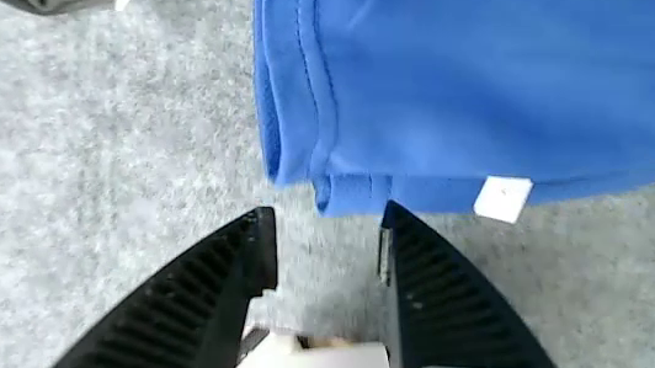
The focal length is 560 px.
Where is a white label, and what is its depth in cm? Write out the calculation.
Position in the image: (502, 198)
Opposite edges: (480, 191), (526, 203)
Size in the image = √((526 - 480)² + (203 - 191)²) = 48 px
Real size ≈ 1.8 cm
Depth = focal length × real size / size in the image = 560 × 1.8 / 48 = 21.0 cm
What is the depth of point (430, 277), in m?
0.102
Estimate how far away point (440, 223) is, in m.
0.219
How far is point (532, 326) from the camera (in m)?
0.238
